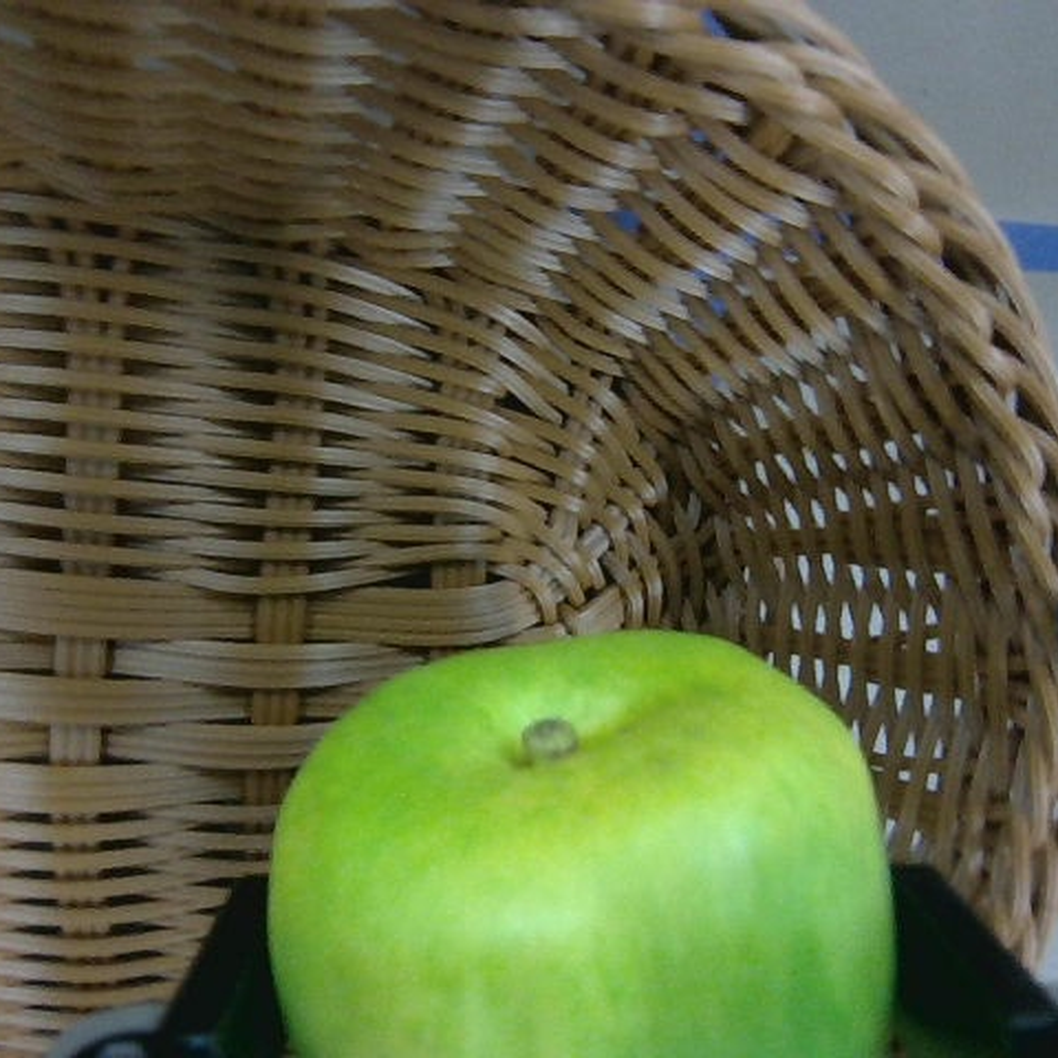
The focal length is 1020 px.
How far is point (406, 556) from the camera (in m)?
0.186
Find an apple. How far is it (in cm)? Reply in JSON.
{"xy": [591, 847], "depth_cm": 11.6}
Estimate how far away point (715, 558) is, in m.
0.204
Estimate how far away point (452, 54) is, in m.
0.138
